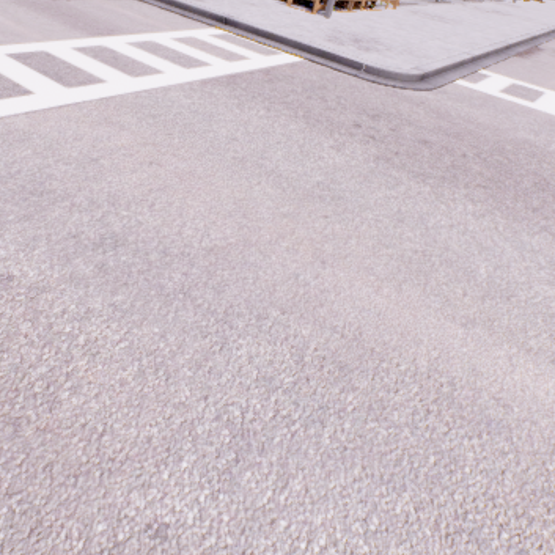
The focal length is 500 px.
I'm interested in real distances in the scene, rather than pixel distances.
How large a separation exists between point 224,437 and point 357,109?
25.1 ft

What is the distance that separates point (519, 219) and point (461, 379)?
359cm

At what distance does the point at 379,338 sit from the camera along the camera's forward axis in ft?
14.8

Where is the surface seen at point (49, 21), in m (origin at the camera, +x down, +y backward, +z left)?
(-5.75, -9.97, 5.12)

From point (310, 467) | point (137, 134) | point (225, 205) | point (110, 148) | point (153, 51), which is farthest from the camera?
point (153, 51)

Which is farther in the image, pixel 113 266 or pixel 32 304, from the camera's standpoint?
pixel 113 266

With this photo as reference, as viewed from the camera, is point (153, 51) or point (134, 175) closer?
point (134, 175)

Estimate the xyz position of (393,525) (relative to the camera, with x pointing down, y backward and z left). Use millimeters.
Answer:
(1375, -3282, -622)

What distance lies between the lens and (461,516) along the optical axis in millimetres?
3465

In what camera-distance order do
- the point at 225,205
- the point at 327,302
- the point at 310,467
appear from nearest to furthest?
the point at 310,467
the point at 327,302
the point at 225,205

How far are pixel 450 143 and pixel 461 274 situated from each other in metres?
4.20

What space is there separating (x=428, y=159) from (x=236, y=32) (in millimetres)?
7188

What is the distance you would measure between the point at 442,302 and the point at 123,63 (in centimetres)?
708

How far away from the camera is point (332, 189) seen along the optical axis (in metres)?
6.53

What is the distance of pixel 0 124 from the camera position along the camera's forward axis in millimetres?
5767

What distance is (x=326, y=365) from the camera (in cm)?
410

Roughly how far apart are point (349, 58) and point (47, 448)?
36.5 ft

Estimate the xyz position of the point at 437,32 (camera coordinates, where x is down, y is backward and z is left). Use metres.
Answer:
(-8.95, -18.08, -5.75)

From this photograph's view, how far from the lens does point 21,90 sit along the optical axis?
673cm

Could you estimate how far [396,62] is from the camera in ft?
40.8

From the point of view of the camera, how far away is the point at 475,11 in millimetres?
27106

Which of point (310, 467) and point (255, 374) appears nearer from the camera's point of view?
point (310, 467)

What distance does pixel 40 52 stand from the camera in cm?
821
